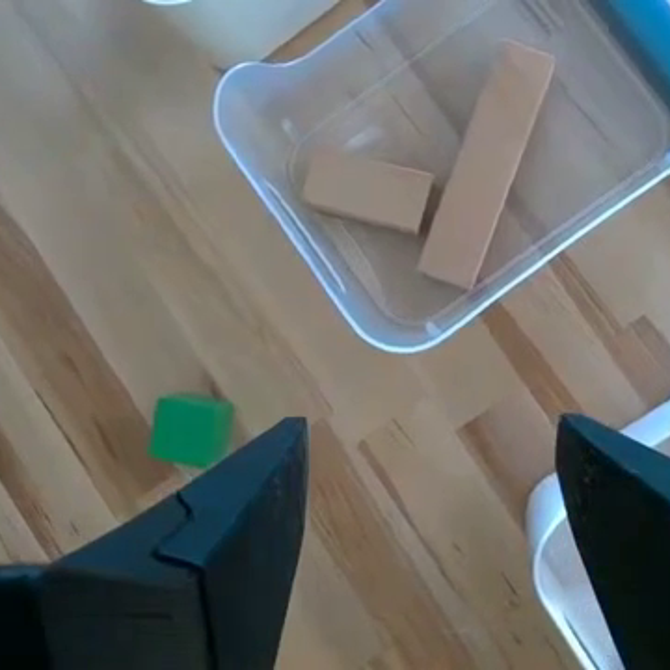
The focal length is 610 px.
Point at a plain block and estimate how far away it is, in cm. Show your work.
Pixel: (509, 103)
Endpoints: (443, 279), (529, 49)
Size in pixels = √((529 − 443)² + (279 − 49)²) = 246 px
True size ≈ 12.0 cm
Depth = focal length × true size / size in pixels = 610 × 12.0 / 246 = 29.8 cm
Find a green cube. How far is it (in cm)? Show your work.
Pixel: (194, 417)
Endpoints: (154, 424), (230, 437)
Size in pixels = √((230 − 154)² + (437 − 424)²) = 77 px
True size ≈ 3.7 cm
Depth = focal length × true size / size in pixels = 610 × 3.7 / 77 = 29.3 cm
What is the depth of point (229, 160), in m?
0.324
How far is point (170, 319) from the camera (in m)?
0.325
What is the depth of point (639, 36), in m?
0.297
